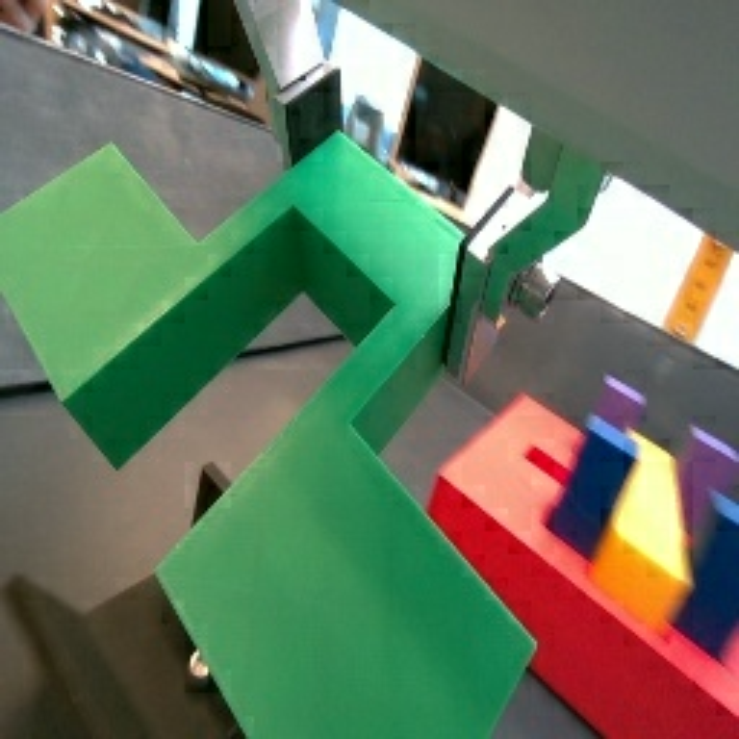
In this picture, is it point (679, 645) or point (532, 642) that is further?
point (679, 645)

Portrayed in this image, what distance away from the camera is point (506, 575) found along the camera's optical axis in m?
0.267

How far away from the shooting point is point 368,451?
98 mm

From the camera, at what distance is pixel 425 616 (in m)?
0.084

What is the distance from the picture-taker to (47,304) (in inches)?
4.49

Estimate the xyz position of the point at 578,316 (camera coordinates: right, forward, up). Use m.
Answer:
(0.254, 0.523, 0.046)

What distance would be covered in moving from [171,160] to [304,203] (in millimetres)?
347

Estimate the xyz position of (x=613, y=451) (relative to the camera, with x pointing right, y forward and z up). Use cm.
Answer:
(14.6, 25.9, -3.6)

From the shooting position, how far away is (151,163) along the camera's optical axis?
39.9cm

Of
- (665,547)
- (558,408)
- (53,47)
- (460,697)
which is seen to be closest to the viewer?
(460,697)

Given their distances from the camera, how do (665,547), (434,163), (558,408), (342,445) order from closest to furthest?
(342,445)
(665,547)
(558,408)
(434,163)

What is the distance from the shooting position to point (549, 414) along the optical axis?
1.494ft

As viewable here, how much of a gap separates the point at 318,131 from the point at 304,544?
0.324 ft

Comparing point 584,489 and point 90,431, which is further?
point 584,489

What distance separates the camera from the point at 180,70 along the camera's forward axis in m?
2.341

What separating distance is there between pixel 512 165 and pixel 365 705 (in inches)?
35.77

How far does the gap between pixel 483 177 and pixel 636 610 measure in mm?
773

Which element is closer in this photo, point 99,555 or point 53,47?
point 99,555

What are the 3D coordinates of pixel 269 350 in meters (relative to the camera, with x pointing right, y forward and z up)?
(-0.095, 0.468, 0.014)

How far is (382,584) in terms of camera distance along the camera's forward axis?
0.087 m

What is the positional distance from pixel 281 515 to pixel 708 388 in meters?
0.525

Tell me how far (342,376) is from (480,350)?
4.1cm

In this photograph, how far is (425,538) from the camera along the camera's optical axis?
90 millimetres
